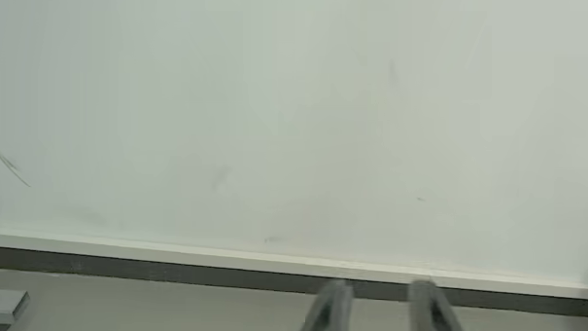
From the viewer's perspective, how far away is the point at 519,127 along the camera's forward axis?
610 mm

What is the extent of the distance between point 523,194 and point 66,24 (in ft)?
2.014

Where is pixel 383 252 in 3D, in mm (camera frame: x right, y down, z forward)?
(138, 133, 718)

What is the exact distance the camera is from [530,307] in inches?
29.38

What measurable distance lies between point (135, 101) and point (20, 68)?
0.429ft

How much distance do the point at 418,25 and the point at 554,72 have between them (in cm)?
18.3

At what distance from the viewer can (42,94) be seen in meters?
0.643

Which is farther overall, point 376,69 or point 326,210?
point 326,210

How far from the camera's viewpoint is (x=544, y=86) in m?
0.585

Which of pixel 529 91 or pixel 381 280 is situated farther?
pixel 381 280

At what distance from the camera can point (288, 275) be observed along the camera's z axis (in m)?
0.746

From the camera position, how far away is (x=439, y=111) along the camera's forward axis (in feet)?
2.007

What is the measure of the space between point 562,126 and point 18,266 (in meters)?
0.809

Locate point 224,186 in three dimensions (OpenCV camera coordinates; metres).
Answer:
(-0.093, 0.031, 0.683)

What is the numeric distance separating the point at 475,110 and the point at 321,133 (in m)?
0.202

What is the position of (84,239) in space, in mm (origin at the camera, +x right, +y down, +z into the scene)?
(-303, 111, 734)

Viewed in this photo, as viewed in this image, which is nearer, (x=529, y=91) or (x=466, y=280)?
(x=529, y=91)

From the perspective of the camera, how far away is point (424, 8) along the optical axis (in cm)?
56.1

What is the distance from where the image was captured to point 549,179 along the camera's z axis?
64.2cm

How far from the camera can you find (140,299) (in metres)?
0.731

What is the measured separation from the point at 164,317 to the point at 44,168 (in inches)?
10.07
